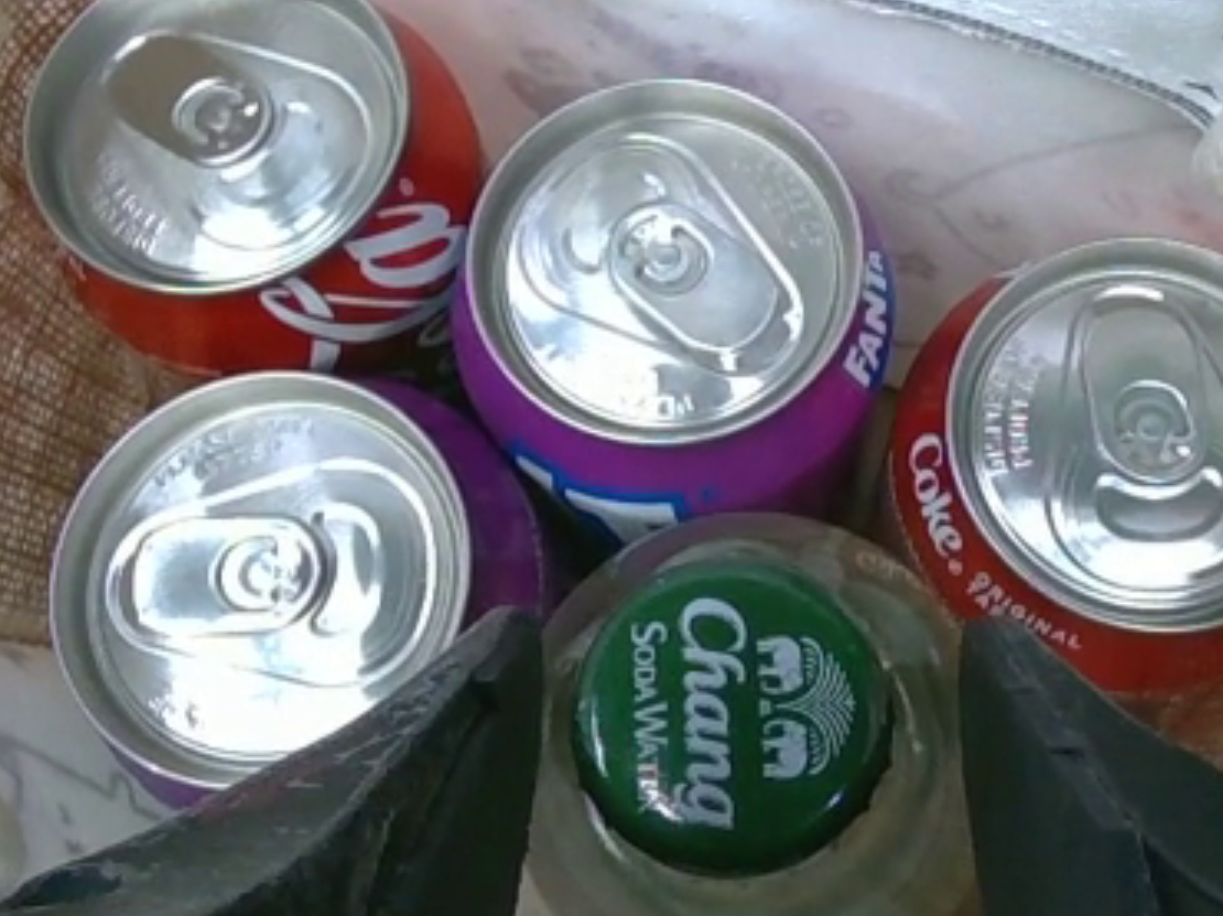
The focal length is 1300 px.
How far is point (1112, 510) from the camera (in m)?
0.167
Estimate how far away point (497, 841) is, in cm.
12.7
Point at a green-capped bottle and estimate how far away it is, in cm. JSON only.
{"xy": [748, 821], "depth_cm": 14.3}
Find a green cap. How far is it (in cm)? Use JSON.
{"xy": [735, 749], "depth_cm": 14.3}
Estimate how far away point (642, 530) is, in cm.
18.2
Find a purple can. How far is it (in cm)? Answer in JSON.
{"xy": [675, 302], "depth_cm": 17.4}
